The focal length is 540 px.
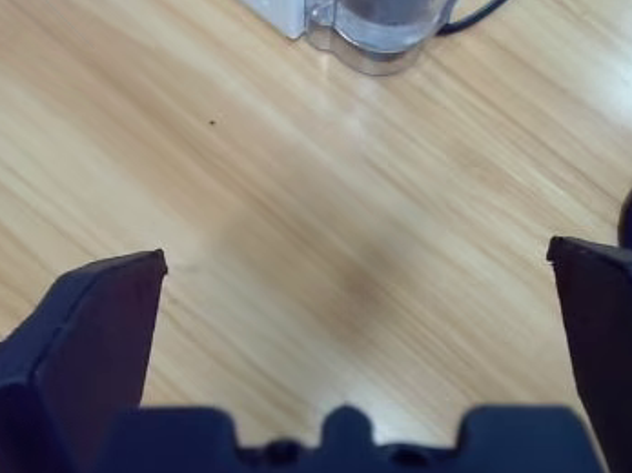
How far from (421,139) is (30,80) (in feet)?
0.790

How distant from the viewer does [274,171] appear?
33.5 cm

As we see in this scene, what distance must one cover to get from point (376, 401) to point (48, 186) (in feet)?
0.748

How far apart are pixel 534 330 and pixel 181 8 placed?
11.71 inches

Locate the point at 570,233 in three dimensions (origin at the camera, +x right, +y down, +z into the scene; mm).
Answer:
(158, -2, 329)

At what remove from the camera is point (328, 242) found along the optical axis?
32.4 cm

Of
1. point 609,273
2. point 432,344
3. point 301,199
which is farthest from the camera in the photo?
point 301,199

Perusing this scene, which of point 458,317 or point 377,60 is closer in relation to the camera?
point 458,317

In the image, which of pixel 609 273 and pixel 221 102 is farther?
pixel 221 102

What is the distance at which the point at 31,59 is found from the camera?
348 millimetres

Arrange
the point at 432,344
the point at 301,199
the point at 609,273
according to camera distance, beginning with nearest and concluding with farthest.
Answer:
the point at 609,273
the point at 432,344
the point at 301,199

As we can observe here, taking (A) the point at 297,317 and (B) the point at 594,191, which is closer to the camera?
(A) the point at 297,317

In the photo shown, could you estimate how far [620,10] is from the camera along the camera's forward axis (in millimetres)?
370

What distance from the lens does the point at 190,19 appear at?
1.177 ft

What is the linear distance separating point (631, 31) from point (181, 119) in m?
0.303

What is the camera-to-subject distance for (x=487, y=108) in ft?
1.146

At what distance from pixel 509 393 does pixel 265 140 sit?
210 mm

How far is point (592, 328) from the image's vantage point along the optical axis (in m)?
0.101

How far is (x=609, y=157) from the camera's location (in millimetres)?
343

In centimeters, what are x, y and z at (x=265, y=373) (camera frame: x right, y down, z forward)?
(-2.9, 7.8, 30.3)

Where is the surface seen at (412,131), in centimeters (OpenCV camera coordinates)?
(6.1, -6.6, 34.4)

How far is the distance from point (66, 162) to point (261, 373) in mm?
170

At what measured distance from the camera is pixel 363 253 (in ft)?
1.059
